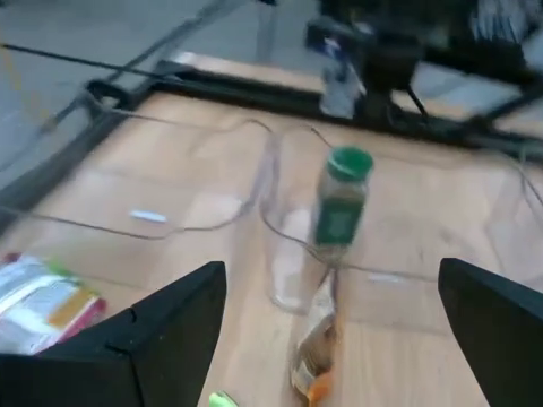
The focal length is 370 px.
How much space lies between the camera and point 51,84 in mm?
2296

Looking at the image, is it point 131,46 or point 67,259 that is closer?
point 67,259

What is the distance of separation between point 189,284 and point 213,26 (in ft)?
11.828

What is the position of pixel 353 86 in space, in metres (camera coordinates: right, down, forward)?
(0.147, -0.209, 0.648)

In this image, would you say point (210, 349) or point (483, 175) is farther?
point (483, 175)

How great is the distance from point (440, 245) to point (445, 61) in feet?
1.820

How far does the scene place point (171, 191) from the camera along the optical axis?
0.441 metres

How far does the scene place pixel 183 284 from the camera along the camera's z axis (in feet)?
0.291

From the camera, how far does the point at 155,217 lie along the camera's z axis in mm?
409

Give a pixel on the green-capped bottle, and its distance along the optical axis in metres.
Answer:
(341, 209), 0.346 metres

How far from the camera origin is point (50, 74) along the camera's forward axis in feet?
7.846

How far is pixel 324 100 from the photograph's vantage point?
1.996 feet

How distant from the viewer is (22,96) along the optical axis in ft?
7.099

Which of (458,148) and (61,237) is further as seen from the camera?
(458,148)

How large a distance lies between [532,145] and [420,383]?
0.481m

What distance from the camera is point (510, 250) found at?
413 mm

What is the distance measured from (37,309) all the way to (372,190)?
1.232 feet

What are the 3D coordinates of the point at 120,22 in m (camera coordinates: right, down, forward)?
(-1.266, -1.530, 3.173)
